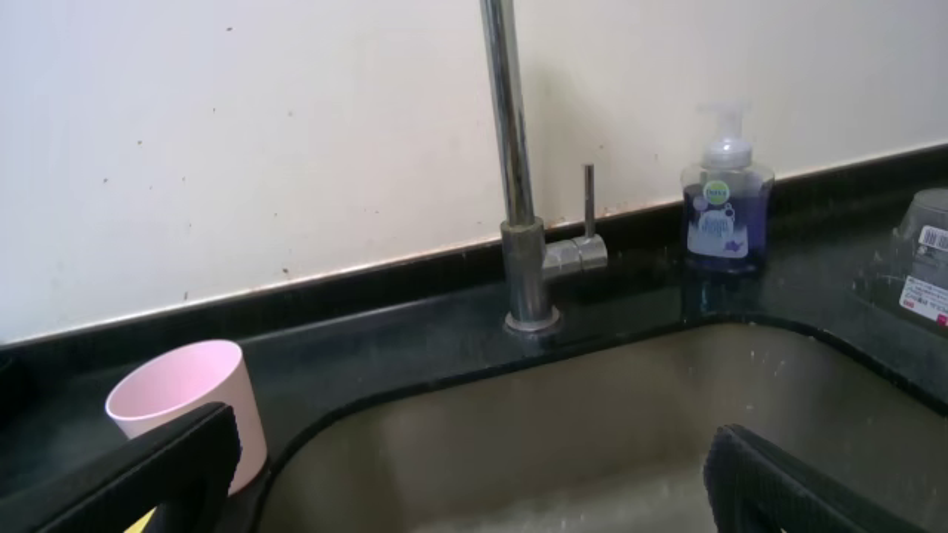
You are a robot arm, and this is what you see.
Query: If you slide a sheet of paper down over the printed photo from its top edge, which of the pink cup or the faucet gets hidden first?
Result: the faucet
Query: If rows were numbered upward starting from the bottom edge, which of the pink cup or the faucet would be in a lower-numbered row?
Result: the pink cup
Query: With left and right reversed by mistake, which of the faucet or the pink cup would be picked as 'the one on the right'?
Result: the pink cup
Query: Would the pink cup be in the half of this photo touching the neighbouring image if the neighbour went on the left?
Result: yes
